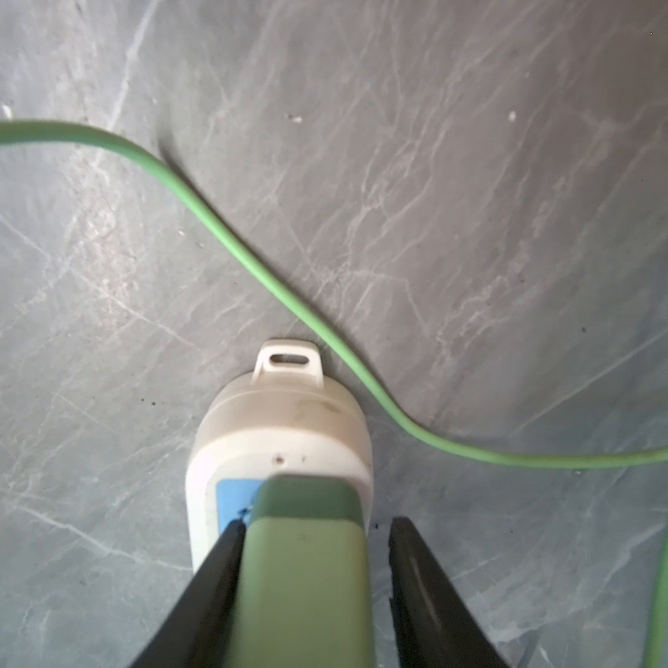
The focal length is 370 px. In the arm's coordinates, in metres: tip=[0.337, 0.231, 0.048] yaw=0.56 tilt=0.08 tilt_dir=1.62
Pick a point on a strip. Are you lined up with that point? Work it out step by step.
Strip: pixel (278, 427)
Spot straight below the gripper: (319, 440)
Error right in the image ≈ -0.011 m
Error up in the image ≈ 0.026 m
Image right, in the arm's axes = (cos(yaw), sin(yaw)) = (cos(0.56), sin(0.56)) = (0.847, 0.531)
Image up, in the arm's axes = (-sin(yaw), cos(yaw)) = (-0.531, 0.847)
Move = error right * image right + error up * image up = -0.011 * (0.847, 0.531) + 0.026 * (-0.531, 0.847) = (-0.023, 0.016) m
New position = tip + move = (0.337, 0.231) + (-0.023, 0.016) = (0.314, 0.247) m
Distance to move = sqrt((-0.023)^2 + 0.016^2) = 0.028 m
Lined up (within 0.02 m)? 0.028 >= 0.02, so no
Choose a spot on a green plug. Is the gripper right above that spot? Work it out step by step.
Green plug: pixel (303, 577)
Spot straight below the gripper: (319, 440)
Error right in the image ≈ -0.004 m
Error up in the image ≈ 0.012 m (measured parallel to the ground, though from here the point appears below the landing spot)
Image right, in the arm's axes = (cos(yaw), sin(yaw)) = (cos(0.56), sin(0.56)) = (0.847, 0.531)
Image up, in the arm's axes = (-sin(yaw), cos(yaw)) = (-0.531, 0.847)
Move = error right * image right + error up * image up = -0.004 * (0.847, 0.531) + 0.012 * (-0.531, 0.847) = (-0.010, 0.008) m
New position = tip + move = (0.337, 0.231) + (-0.010, 0.008) = (0.327, 0.239) m
Distance to move = sqrt((-0.010)^2 + 0.008^2) = 0.013 m
Lined up (within 0.02 m)? 0.013 < 0.02, so yes
